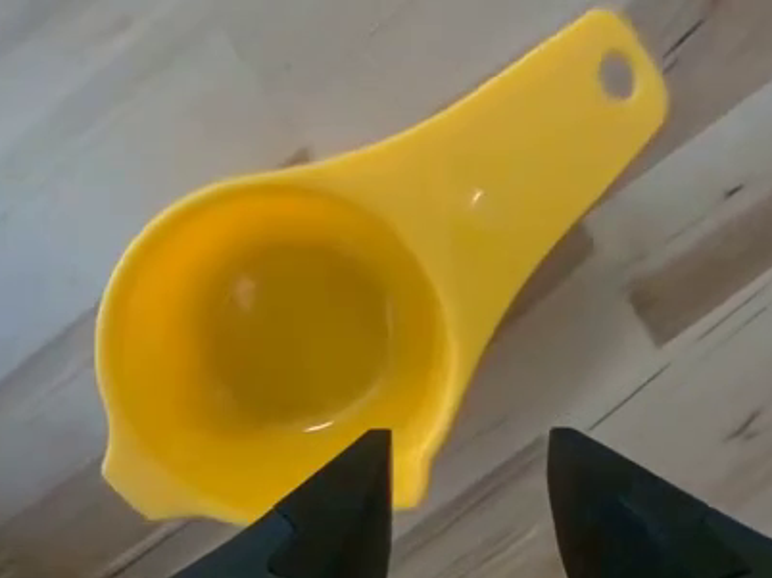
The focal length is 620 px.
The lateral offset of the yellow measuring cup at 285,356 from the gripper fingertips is 4.5 centimeters to the left.
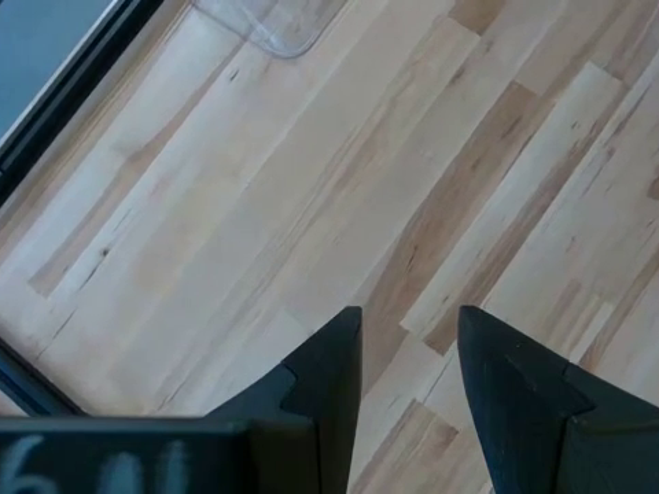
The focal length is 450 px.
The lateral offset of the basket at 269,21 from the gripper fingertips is 11.0 centimeters to the left.
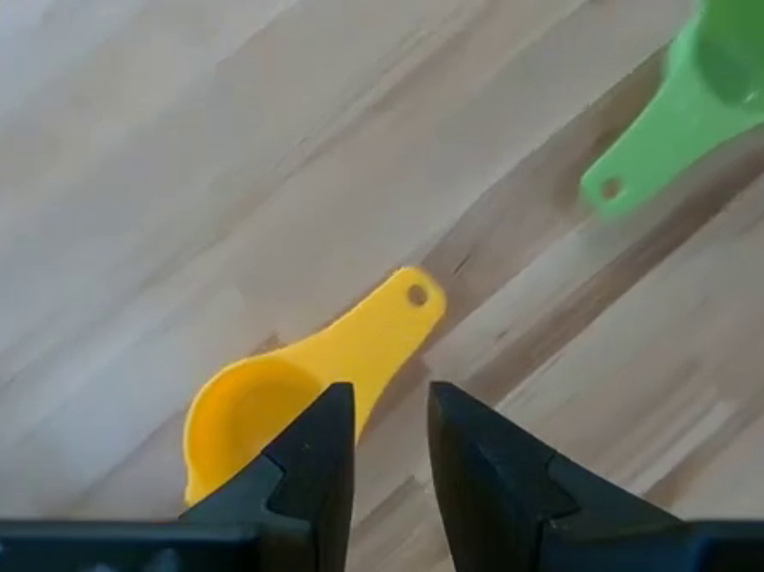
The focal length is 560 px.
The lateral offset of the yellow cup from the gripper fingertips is 3.4 centimeters to the left.
